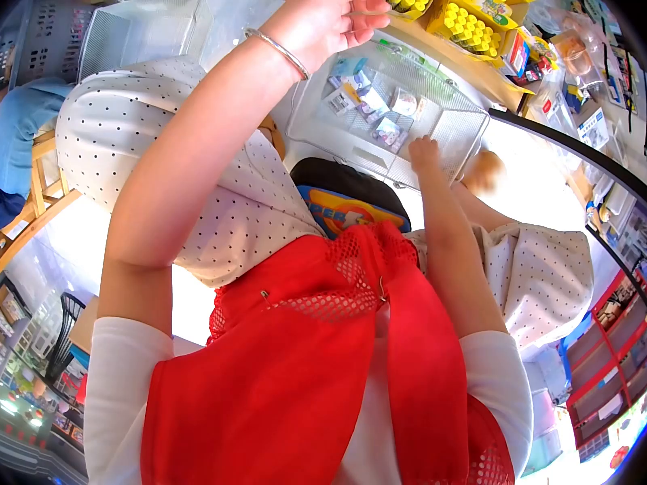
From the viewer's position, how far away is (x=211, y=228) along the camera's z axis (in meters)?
0.27

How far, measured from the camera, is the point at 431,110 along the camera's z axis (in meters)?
0.52

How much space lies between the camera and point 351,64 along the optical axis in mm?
428

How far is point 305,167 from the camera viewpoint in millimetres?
479

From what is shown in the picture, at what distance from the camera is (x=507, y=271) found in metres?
0.29

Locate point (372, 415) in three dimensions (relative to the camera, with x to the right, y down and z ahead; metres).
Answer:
(0.039, 0.131, 0.153)

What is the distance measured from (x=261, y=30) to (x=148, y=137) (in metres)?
0.14

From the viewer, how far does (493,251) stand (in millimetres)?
295

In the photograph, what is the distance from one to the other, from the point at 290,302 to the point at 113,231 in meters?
0.19

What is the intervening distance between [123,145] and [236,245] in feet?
0.58

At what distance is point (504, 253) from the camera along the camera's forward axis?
295 mm

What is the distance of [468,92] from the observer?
0.49 metres

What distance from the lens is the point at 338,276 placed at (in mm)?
282

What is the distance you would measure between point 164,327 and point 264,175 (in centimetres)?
23.7

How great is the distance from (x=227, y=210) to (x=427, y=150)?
16.94 inches

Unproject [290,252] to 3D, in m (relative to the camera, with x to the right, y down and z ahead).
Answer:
(-0.042, 0.013, 0.321)

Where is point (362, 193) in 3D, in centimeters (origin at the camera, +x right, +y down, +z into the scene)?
(6.9, -8.7, 43.7)
